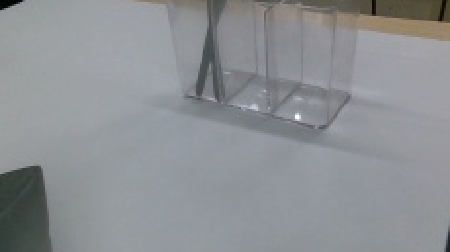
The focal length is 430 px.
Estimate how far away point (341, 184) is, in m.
0.25
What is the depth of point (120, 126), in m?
0.33
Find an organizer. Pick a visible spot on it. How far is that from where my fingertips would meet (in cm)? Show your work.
Where the fingertips would meet: at (242, 177), depth ≈ 11.2 cm
Organizer: at (263, 18), depth ≈ 27.0 cm
Ahead = object depth − fingertip depth = 27.0 − 11.2 = 15.8 cm
Right of the fingertips ≈ 2.6 cm
Down from the fingertips ≈ -9.2 cm
Straight-line distance = √(ahead² + right² + down²) = √(15.8² + 2.6² + (-9.2)²) = 18.5 cm
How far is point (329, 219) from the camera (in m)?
0.23
